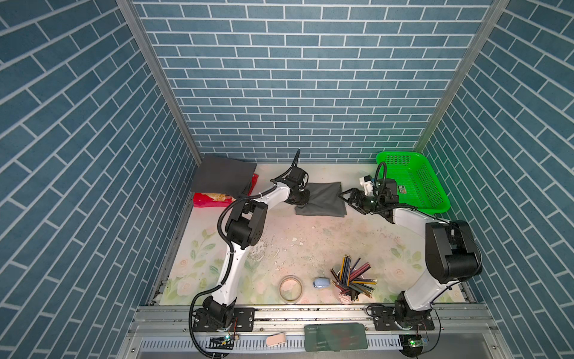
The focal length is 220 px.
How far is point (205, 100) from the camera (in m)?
0.978
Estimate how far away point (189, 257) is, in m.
0.902
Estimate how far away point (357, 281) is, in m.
0.742
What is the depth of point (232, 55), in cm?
84.0
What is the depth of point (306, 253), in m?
0.908
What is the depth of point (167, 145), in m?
0.958
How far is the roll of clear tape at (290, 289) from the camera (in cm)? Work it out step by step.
Physical span ≈ 9.1 cm
Opposite edges: (278, 289), (303, 289)
Span in pixels = 303 - 278 = 25 px
Distance from the camera = focal length * physical span / span in pixels = 220 * 9.1 / 25 = 80.1 cm
